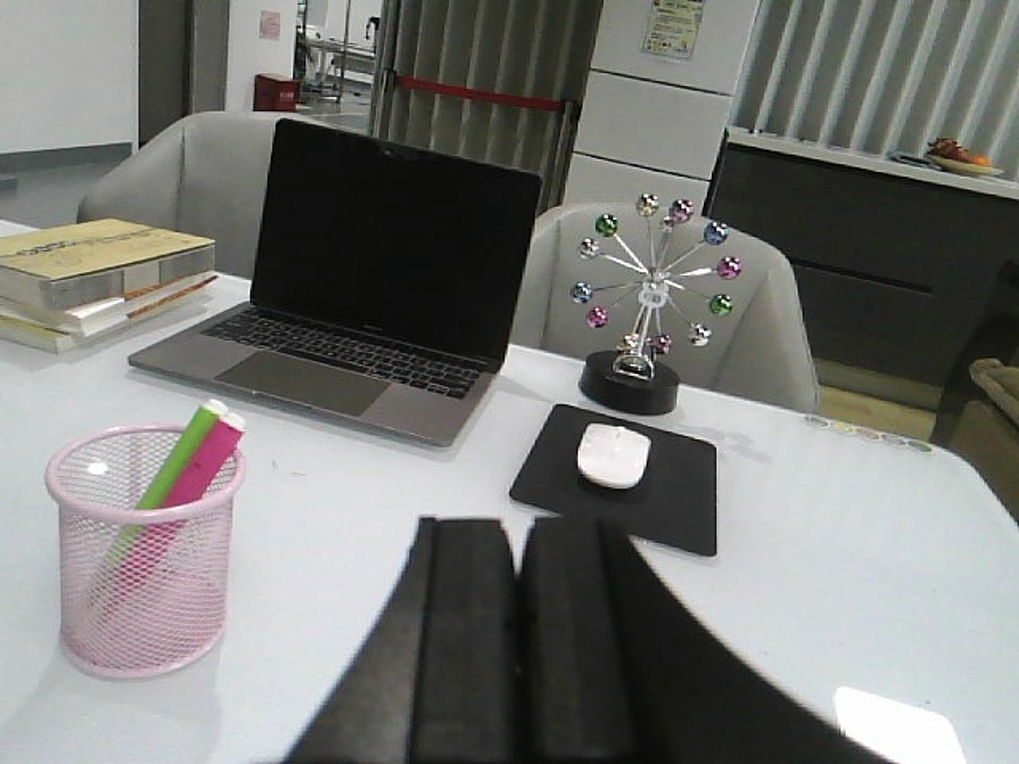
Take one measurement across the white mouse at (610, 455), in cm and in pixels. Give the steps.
Real span ~ 5.8 cm
Endpoints: (578, 447), (646, 464)
Span in the image = sqrt((646 - 578)**2 + (464 - 447)**2) = 70 px
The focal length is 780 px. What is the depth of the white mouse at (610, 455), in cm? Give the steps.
Distance from the camera = focal length * real span / span in the image = 780 * 5.8 / 70 = 64.6 cm
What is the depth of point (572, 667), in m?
0.085
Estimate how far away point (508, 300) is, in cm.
83.2
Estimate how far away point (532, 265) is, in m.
1.044
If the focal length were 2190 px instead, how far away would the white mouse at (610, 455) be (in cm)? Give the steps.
Distance from the camera = focal length * real span / span in the image = 2190 * 5.8 / 70 = 181.5 cm
